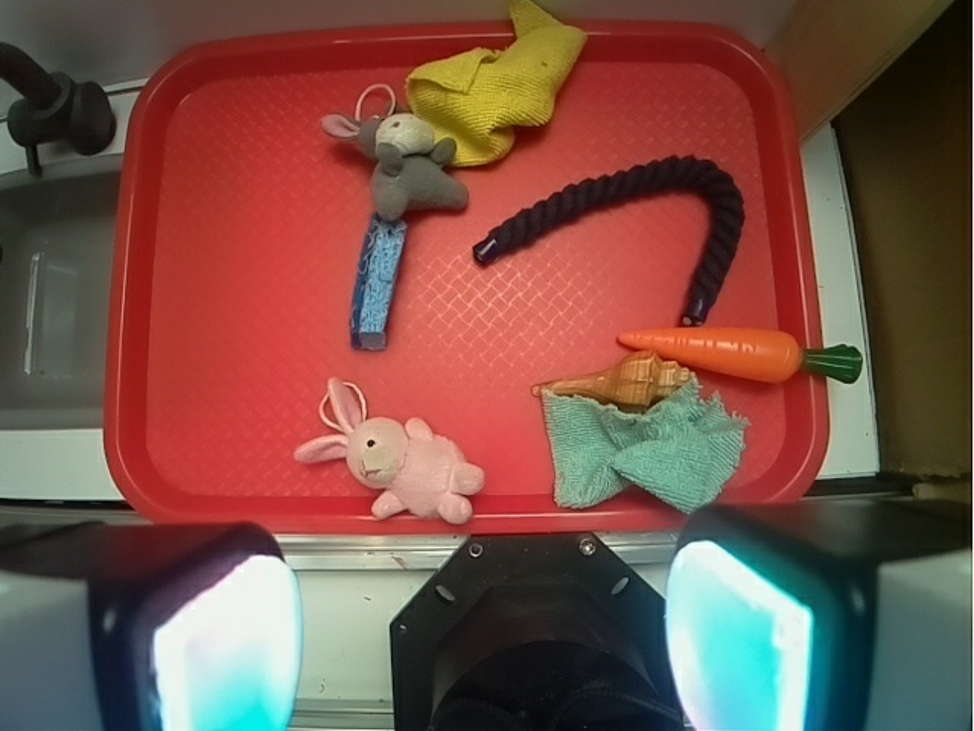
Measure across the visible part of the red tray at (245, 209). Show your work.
Physical span ~ 40.9 cm
Opposite edges: (114, 277), (813, 277)
Span in the image = 813 - 114 = 699 px
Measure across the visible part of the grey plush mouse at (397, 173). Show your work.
Physical span ~ 5.0 cm
Opposite edges: (388, 117), (404, 211)
Span in the image = sqrt((404 - 388)**2 + (211 - 117)**2) = 95 px
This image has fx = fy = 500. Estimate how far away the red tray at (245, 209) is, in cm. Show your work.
Depth = focal length * physical span / span in the image = 500 * 40.9 / 699 = 29.3 cm
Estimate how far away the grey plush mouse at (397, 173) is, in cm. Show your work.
Depth = focal length * physical span / span in the image = 500 * 5.0 / 95 = 26.3 cm
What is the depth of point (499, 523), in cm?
27.3
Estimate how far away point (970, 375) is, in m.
0.22
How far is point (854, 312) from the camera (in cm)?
29.4
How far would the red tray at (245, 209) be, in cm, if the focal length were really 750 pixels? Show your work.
Depth = focal length * physical span / span in the image = 750 * 40.9 / 699 = 43.9 cm
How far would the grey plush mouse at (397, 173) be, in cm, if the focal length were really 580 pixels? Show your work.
Depth = focal length * physical span / span in the image = 580 * 5.0 / 95 = 30.5 cm
